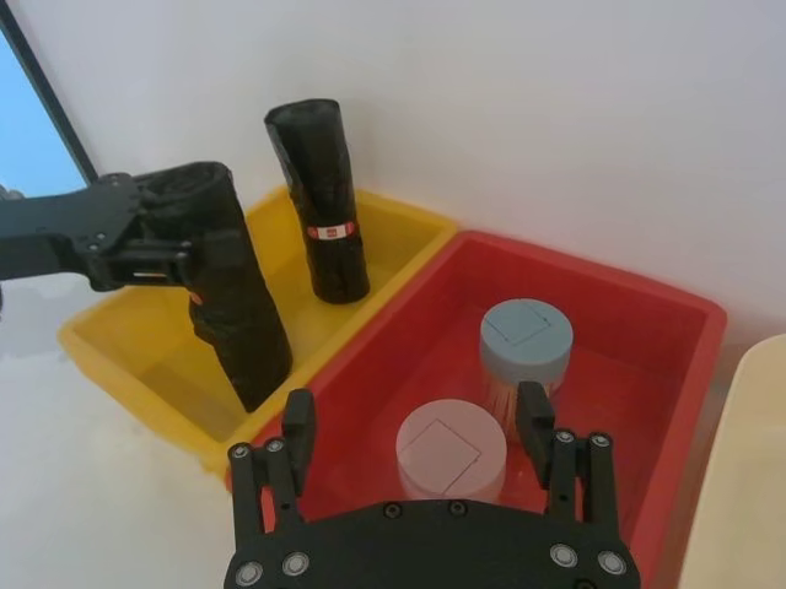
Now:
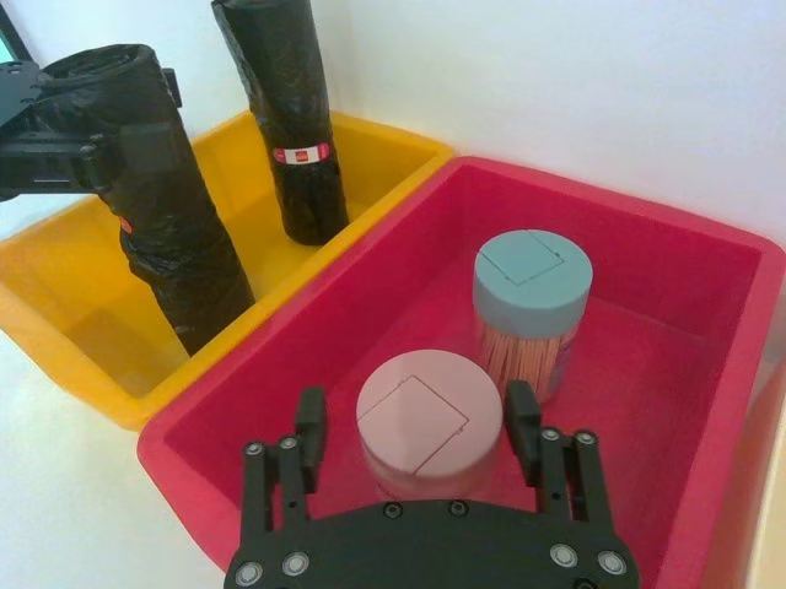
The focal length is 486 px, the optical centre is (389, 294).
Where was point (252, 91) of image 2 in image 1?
[293, 184]
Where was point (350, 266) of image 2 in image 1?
[379, 329]
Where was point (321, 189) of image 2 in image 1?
[347, 258]
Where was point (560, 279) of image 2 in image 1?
[548, 340]
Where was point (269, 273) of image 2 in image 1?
[302, 328]
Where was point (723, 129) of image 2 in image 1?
[672, 217]
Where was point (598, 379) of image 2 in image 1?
[585, 418]
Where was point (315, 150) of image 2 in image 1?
[342, 227]
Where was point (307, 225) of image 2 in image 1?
[335, 287]
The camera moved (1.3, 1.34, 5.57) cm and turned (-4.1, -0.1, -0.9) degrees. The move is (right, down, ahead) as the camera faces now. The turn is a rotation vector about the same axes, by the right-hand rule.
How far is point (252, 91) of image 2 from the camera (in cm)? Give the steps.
Same point in image 1: (293, 184)
Lens distortion: small
Without the rotation = (293, 184) rotated by (4.1, 0.1, 0.9) degrees = (294, 145)
Disparity in y = 145 - 91 = 54 px
Pixels from centre = 145 - 294 = -149 px
Depth = (focal length * move down - pixels from centre * move ahead) / disparity = (486 * 1.34 - (-149) * 5.57) / 54 = (651.24 - (-829.93)) / 54 = 1481.17 / 54 = 27.4 cm
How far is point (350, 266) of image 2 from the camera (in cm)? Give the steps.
Same point in image 1: (379, 329)
Lens distortion: small
Without the rotation = (379, 329) rotated by (4.1, 0.1, 0.9) degrees = (380, 294)
Disparity in x = 380 - 350 = 30 px
Pixels from centre = 380 - 389 = -9 px
Depth = (focal length * move right - pixels from centre * move ahead) / disparity = (486 * 1.3 - (-9) * 5.57) / 30 = (631.8 - (-50.13)) / 30 = 681.93 / 30 = 22.7 cm
